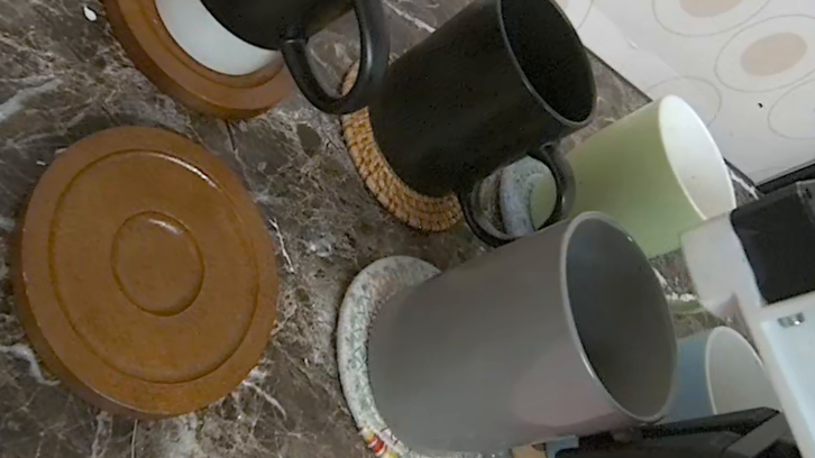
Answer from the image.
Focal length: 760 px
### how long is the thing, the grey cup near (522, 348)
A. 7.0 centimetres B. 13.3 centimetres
B.

